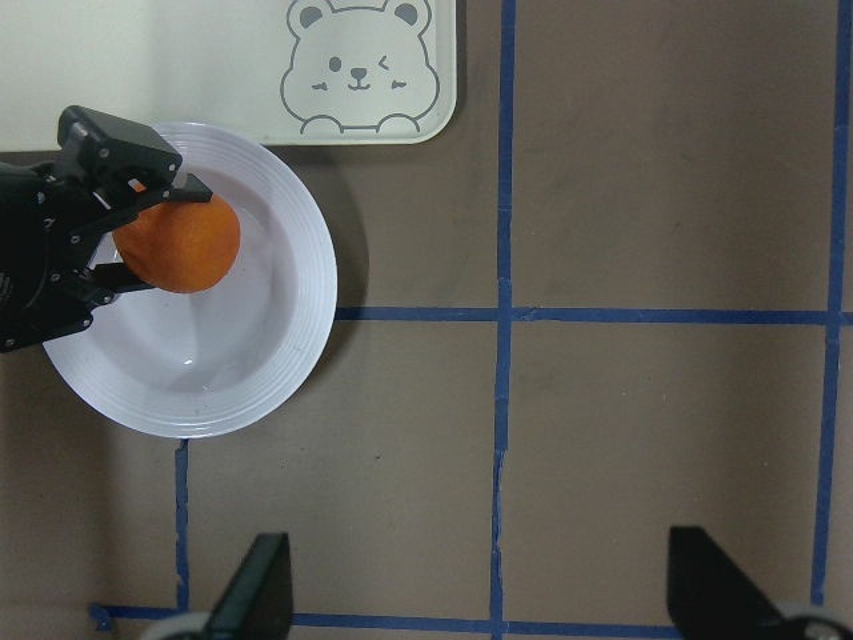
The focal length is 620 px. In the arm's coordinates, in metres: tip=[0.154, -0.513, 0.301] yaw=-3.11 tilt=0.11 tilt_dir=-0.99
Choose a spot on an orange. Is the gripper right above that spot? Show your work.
Orange: at (179, 247)
Going straight down, the gripper lands at: (471, 397)
Error right in the picture: about -0.177 m
Error up in the picture: about 0.106 m
Picture right, in the arm's axes = (cos(yaw), sin(yaw)) = (cos(-3.11), sin(-3.11)) = (-1.000, -0.032)
Picture up, in the arm's axes = (-sin(yaw), cos(yaw)) = (0.032, -1.000)
Move = error right * picture right + error up * picture up = -0.177 * (-1.000, -0.032) + 0.106 * (0.032, -1.000) = (0.180, -0.100) m
New position = tip + move = (0.154, -0.513) + (0.180, -0.100) = (0.334, -0.613) m
Distance to move = sqrt(0.180^2 + (-0.100)^2) = 0.206 m
Lined up (within 0.02 m)? 0.206 >= 0.02, so no
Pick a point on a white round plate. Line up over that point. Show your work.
White round plate: at (176, 366)
Going straight down, the gripper lands at: (471, 397)
Error right in the picture: about -0.219 m
Error up in the picture: about 0.028 m
Picture right, in the arm's axes = (cos(yaw), sin(yaw)) = (cos(-3.11), sin(-3.11)) = (-1.000, -0.032)
Picture up, in the arm's axes = (-sin(yaw), cos(yaw)) = (0.032, -1.000)
Move = error right * picture right + error up * picture up = -0.219 * (-1.000, -0.032) + 0.028 * (0.032, -1.000) = (0.220, -0.021) m
New position = tip + move = (0.154, -0.513) + (0.220, -0.021) = (0.374, -0.534) m
Distance to move = sqrt(0.220^2 + (-0.021)^2) = 0.221 m
Lined up to begin with (within 0.02 m)? 0.221 >= 0.02, so no
